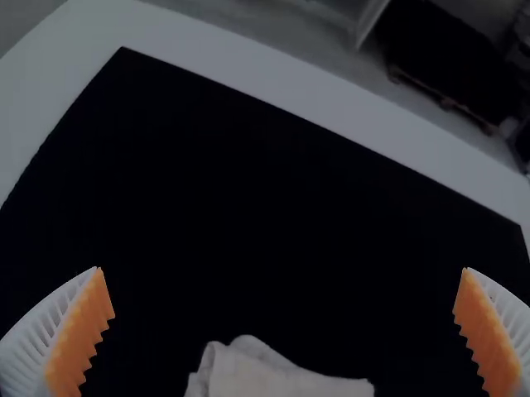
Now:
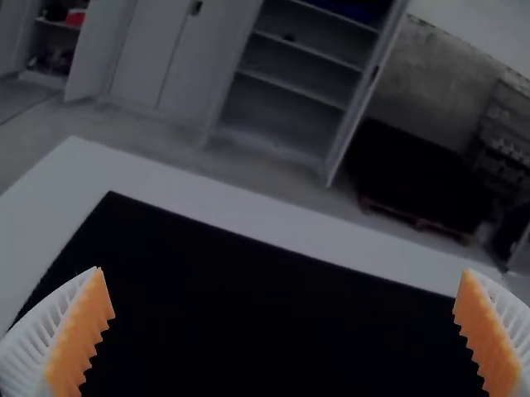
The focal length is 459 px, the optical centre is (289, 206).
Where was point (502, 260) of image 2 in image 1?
[522, 161]
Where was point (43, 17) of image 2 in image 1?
out of view
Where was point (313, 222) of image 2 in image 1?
[346, 93]
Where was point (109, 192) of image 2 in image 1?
[121, 48]
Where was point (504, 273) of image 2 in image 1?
[524, 175]
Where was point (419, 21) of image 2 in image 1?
out of view
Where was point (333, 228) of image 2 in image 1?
[366, 103]
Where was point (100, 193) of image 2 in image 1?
[110, 49]
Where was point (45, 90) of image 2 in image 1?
out of view
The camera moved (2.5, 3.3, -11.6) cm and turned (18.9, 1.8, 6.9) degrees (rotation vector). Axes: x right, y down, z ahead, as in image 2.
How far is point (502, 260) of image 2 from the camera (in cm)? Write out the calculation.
In image 1: (522, 161)
Lens distortion: too large to triangulate
Depth ≈ 349.5 cm
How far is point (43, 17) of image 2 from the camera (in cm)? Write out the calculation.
In image 1: out of view, so can't triangulate
Depth ≈ 325.5 cm
